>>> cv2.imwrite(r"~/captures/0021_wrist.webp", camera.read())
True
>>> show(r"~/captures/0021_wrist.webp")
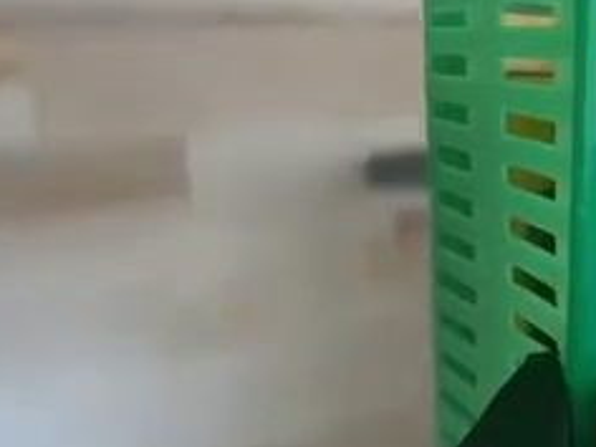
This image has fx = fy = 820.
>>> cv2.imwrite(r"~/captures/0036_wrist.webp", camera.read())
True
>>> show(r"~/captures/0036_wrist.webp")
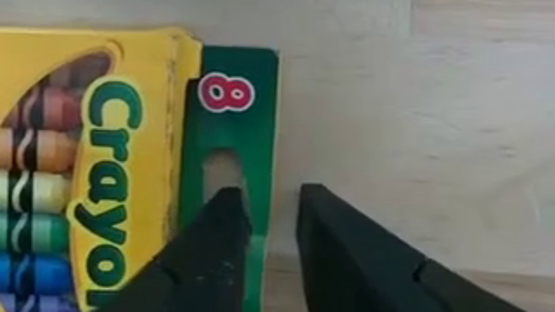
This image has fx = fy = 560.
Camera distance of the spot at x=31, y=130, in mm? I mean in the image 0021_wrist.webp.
318
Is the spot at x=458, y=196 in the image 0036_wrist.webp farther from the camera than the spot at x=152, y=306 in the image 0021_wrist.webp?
Nope.
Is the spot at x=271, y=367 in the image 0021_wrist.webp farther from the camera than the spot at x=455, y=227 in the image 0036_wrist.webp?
Yep.
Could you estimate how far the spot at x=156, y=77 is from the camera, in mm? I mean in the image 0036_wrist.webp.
93
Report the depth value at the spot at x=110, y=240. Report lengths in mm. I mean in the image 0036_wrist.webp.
96
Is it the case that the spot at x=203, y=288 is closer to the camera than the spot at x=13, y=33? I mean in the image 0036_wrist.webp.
Yep.
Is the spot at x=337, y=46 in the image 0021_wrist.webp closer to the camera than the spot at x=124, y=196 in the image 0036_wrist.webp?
Nope.
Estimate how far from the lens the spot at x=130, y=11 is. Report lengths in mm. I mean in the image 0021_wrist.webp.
336
